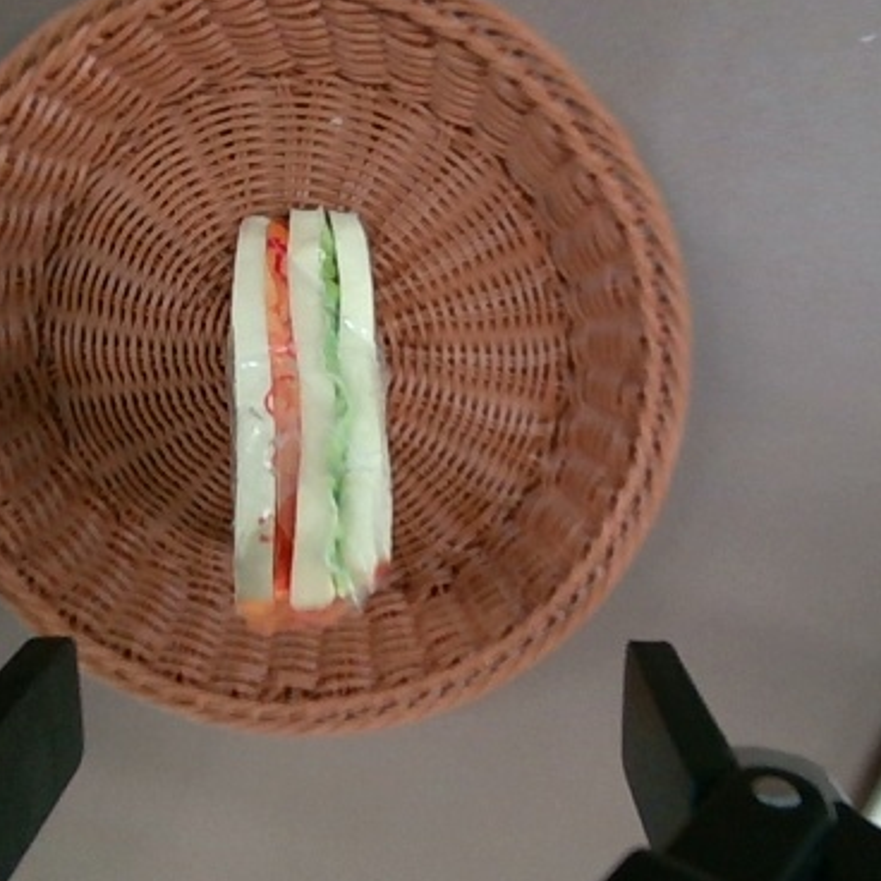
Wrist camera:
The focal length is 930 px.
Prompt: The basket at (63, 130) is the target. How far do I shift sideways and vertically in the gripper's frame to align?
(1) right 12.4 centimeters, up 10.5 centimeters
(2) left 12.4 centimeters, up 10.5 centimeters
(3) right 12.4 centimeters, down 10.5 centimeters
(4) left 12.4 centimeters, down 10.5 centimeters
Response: 2

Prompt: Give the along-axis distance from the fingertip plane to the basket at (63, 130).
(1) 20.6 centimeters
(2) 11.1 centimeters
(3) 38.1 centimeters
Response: 1

